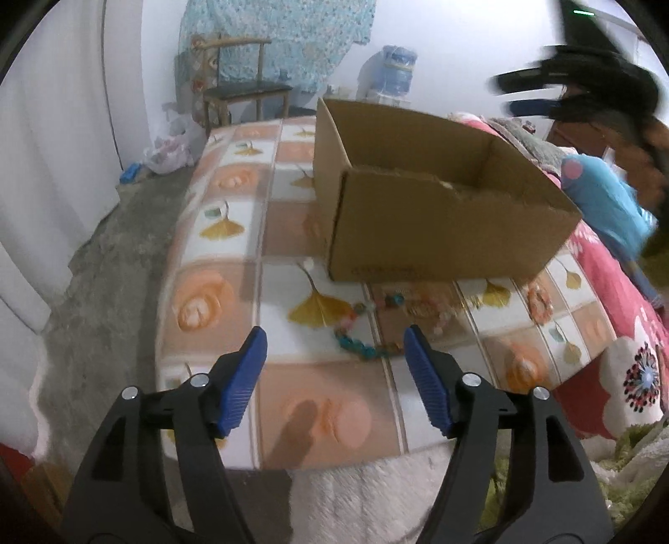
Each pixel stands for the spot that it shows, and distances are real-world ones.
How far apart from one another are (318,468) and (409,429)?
0.069 meters

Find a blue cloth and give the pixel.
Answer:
(602, 196)

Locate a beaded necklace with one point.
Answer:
(368, 327)

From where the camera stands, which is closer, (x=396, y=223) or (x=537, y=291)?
(x=396, y=223)

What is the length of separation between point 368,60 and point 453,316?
1918mm

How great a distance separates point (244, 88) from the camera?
3.296 ft

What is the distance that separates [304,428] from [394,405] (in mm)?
66

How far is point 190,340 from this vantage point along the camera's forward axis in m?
0.172

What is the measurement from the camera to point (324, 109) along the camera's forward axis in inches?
9.54

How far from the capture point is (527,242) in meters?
0.215

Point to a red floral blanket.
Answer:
(618,317)

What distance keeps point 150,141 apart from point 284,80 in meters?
0.970

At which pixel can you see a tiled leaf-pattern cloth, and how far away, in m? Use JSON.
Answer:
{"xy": [225, 293], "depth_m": 0.206}

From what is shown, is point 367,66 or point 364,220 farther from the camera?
point 367,66

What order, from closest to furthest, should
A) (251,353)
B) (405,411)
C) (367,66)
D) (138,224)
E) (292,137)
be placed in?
(251,353) < (405,411) < (292,137) < (138,224) < (367,66)

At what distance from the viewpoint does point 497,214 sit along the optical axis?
0.181 m

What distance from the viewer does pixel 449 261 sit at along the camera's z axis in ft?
0.734

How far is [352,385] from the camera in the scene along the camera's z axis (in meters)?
0.171

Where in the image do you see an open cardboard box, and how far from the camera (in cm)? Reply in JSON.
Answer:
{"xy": [439, 226], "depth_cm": 18.7}

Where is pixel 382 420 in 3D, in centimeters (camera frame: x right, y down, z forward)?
(3.2, 10.7, 15.5)

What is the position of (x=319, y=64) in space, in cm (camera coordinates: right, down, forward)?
(-12.0, -139.8, 136.4)

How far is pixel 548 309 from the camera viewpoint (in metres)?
0.240
